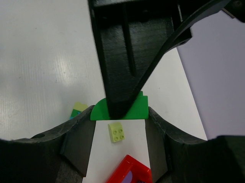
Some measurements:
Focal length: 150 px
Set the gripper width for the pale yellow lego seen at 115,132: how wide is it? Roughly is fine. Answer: I'd estimate 4cm.
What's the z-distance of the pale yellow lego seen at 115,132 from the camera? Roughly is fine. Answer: 38cm or so.
